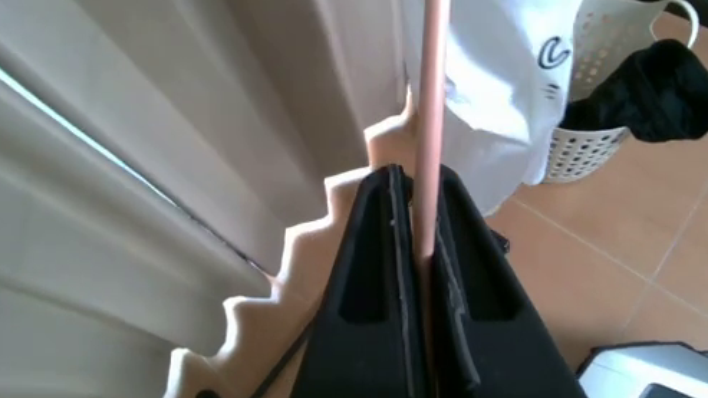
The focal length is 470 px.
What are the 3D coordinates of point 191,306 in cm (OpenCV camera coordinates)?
(-35.8, 23.8, 105.0)

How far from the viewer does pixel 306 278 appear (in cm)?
128.4

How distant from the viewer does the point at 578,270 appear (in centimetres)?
116.1

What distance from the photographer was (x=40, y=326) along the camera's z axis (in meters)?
0.76

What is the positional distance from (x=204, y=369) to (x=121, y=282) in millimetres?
499

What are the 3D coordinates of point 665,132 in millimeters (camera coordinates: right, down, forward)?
(632, -135, 922)

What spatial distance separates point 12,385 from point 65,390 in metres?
0.12

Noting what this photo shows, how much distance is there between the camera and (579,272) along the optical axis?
1.16 meters

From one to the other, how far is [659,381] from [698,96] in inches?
22.68

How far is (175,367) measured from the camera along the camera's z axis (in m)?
1.23

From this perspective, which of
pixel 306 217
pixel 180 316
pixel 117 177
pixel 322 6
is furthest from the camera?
pixel 306 217

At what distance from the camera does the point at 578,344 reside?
1.09 metres

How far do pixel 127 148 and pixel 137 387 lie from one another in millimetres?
674

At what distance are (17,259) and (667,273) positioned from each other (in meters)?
1.32

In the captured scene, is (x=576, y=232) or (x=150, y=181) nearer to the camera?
(x=150, y=181)

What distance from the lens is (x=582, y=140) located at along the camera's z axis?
3.099 ft

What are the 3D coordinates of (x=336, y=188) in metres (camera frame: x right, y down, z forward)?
(-0.050, -0.031, 1.383)

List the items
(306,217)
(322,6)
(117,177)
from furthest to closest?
1. (306,217)
2. (322,6)
3. (117,177)

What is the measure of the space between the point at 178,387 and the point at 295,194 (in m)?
0.59

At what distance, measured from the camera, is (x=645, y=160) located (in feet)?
4.12

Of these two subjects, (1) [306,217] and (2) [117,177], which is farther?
(1) [306,217]

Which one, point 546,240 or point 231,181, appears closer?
point 231,181

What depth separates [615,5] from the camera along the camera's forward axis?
1.10 metres
